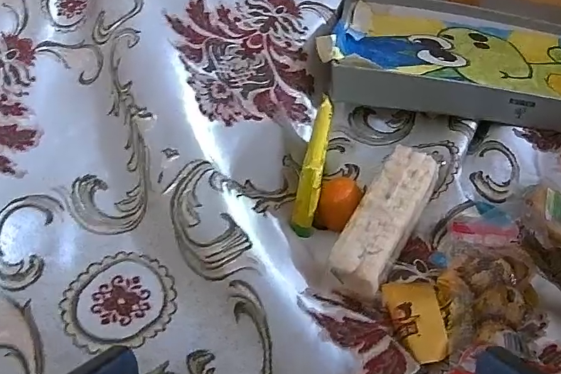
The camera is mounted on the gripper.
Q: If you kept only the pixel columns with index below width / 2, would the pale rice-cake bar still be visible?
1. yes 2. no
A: 2.
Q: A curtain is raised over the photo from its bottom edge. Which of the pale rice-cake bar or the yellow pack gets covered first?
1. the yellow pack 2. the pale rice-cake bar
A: 2.
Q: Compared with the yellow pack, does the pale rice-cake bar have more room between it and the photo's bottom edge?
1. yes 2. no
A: 2.
